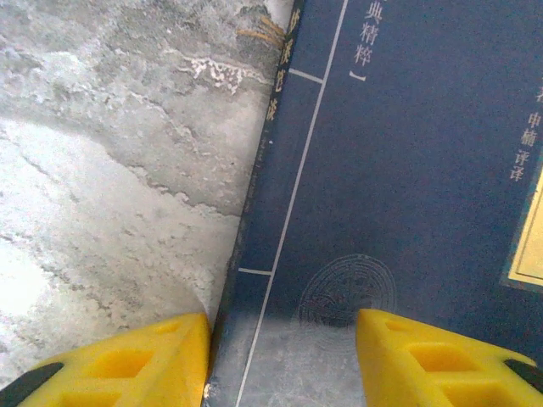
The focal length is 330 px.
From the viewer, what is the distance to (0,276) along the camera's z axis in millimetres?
73

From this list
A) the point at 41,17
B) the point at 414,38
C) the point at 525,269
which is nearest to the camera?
the point at 41,17

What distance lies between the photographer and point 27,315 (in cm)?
7.7

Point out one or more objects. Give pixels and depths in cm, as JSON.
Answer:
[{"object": "cover", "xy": [408, 169], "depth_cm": 9.2}]

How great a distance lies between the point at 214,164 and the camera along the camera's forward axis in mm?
83

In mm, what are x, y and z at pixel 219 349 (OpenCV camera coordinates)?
(-15, 39, 90)

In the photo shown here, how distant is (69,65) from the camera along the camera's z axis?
0.224 feet

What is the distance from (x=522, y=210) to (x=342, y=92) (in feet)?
0.241

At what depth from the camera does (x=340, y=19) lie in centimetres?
7.8

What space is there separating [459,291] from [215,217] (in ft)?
0.265

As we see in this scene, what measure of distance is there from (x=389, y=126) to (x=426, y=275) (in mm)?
47

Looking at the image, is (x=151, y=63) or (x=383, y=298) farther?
(x=383, y=298)

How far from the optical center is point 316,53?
78 millimetres

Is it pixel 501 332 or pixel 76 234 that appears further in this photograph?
pixel 501 332

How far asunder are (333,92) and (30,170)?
2.76 inches

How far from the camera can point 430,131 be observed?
0.301 feet

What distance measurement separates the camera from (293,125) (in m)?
0.080

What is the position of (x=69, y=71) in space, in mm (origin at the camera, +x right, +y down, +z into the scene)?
(-43, -28, 68)
